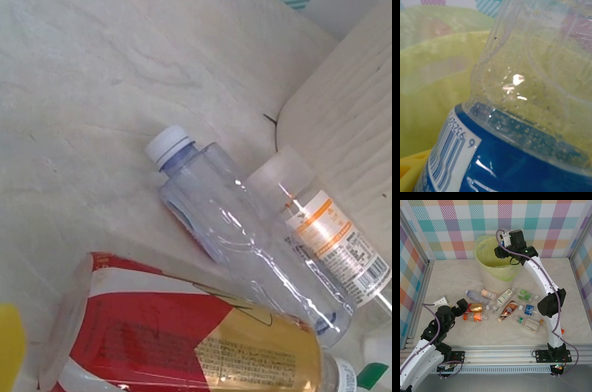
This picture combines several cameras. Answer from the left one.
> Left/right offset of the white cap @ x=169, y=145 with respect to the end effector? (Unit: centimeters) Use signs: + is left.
+4.2
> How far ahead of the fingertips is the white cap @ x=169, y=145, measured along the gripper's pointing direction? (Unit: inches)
7.8
